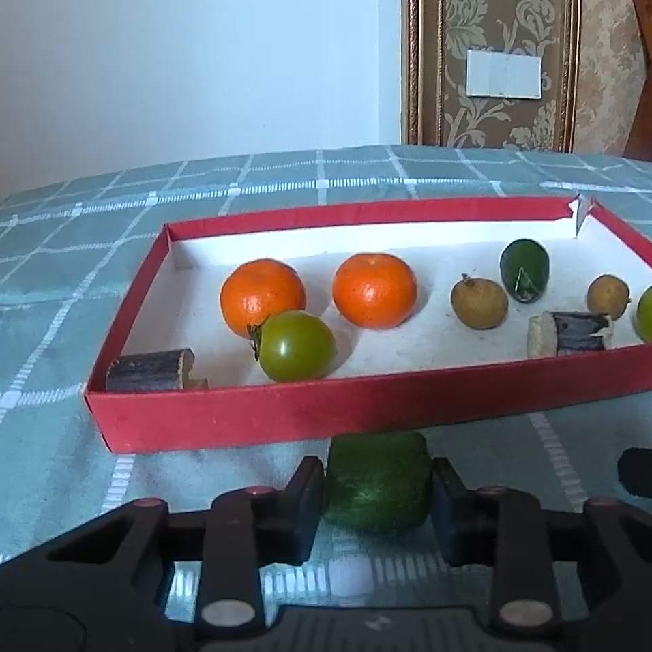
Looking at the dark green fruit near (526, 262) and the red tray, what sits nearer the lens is the red tray.
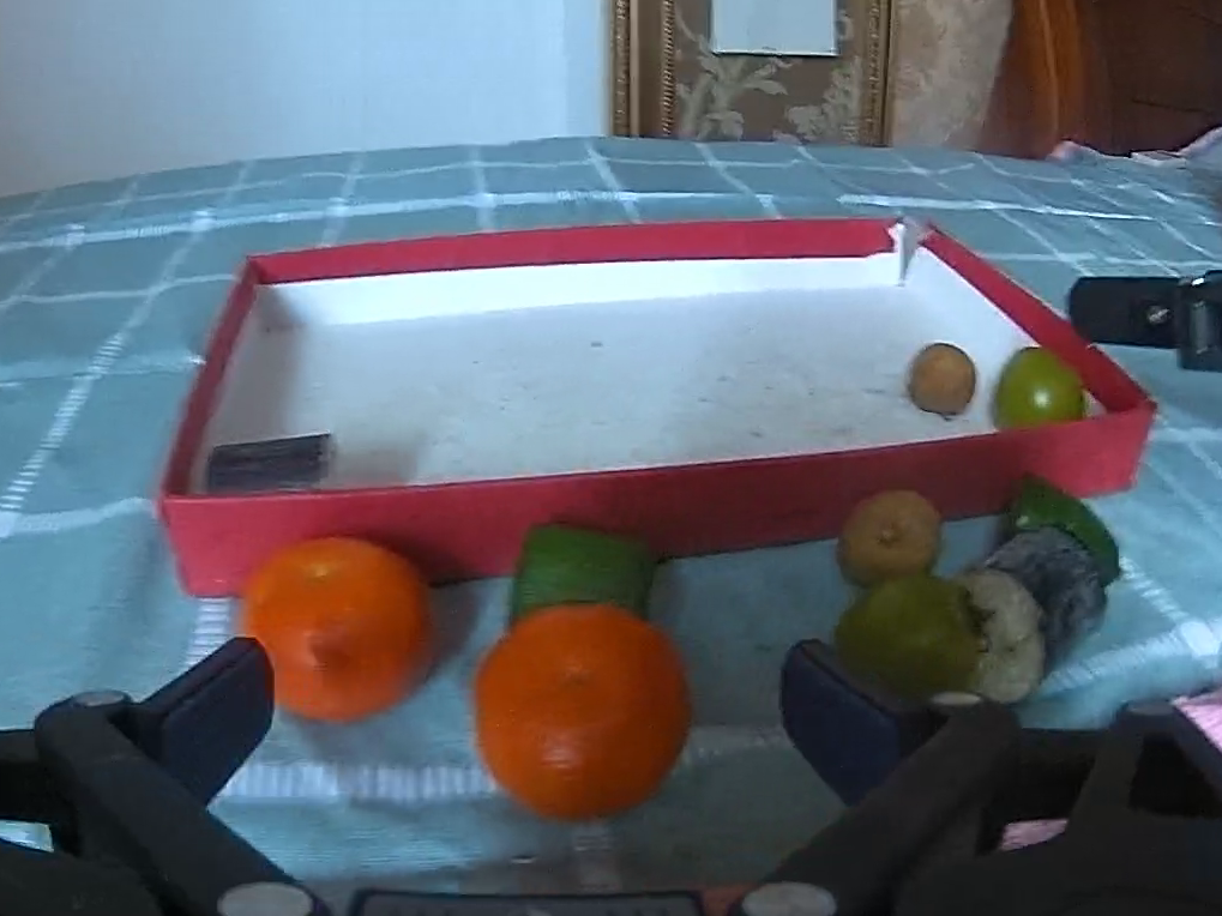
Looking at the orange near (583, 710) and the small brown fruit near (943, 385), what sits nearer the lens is the orange.
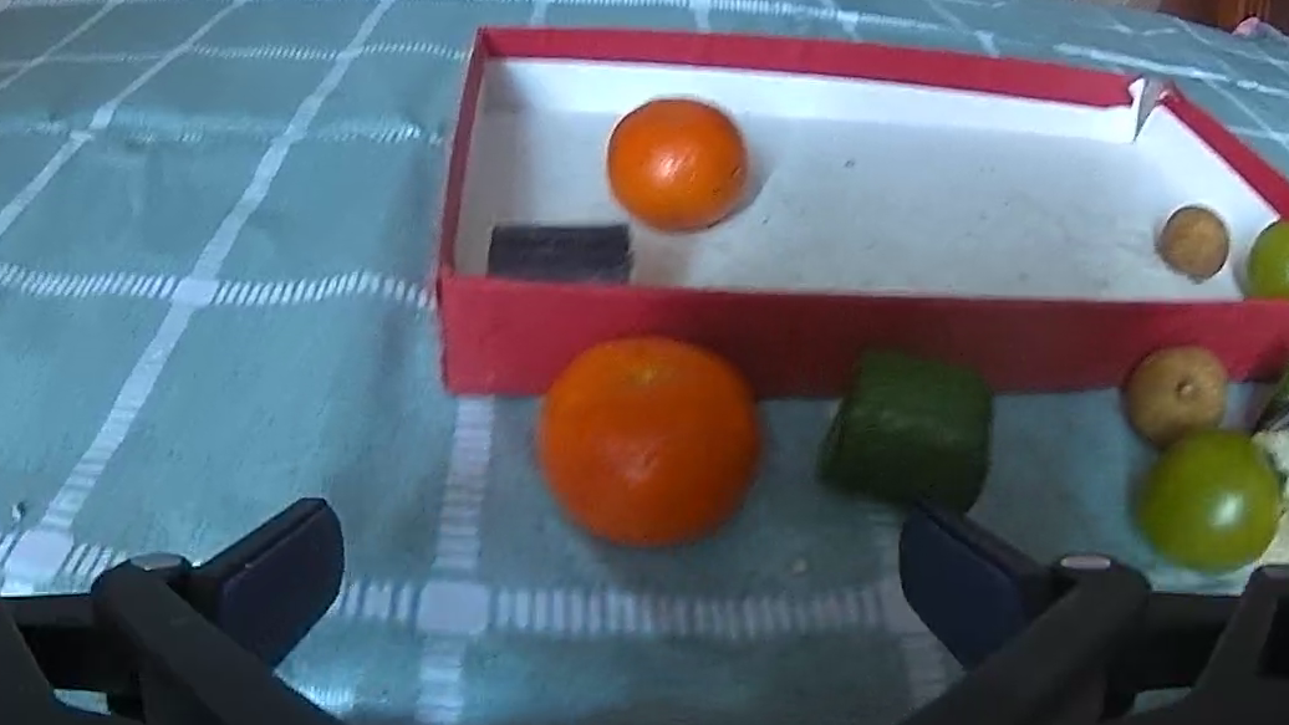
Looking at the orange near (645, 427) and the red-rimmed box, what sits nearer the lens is the orange.
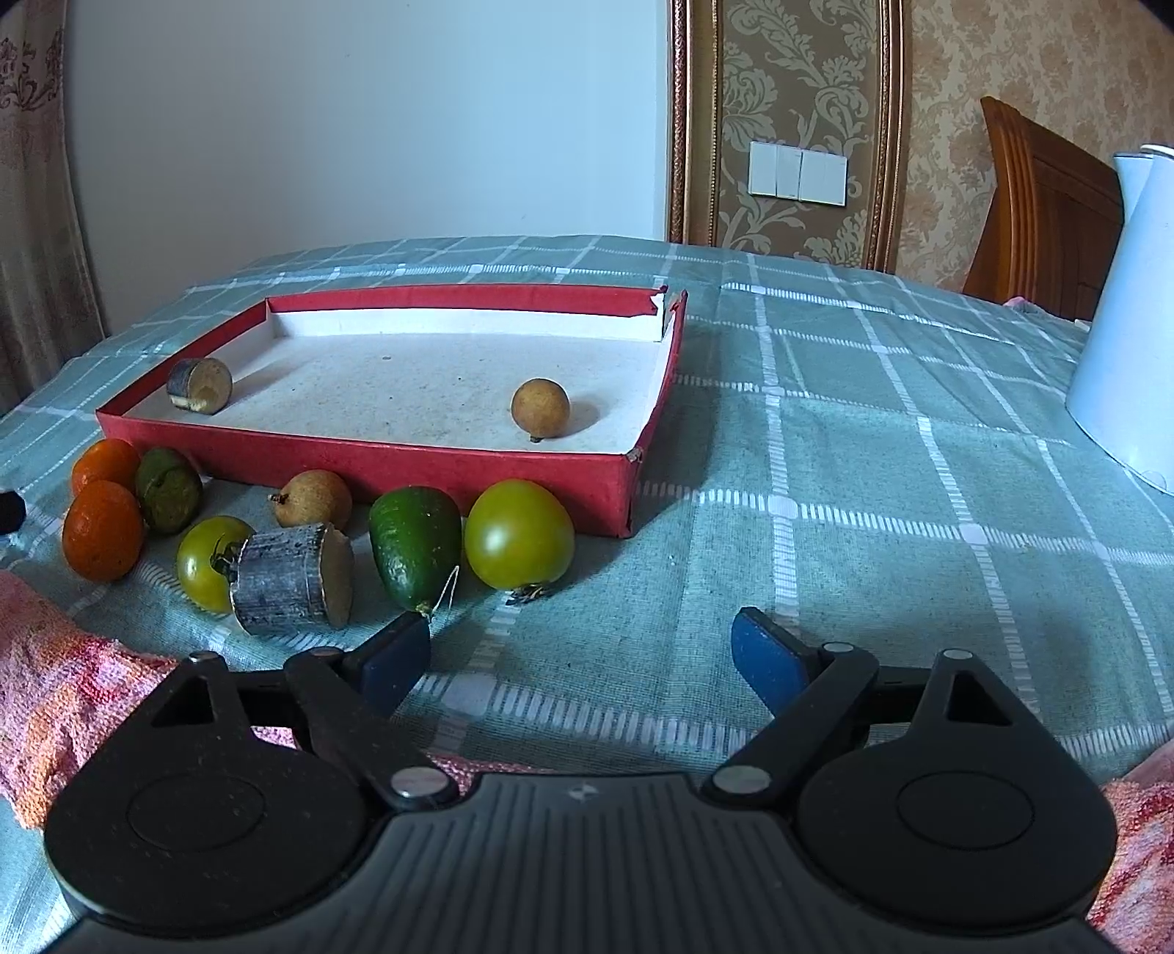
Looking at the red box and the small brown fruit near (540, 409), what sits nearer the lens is the small brown fruit.
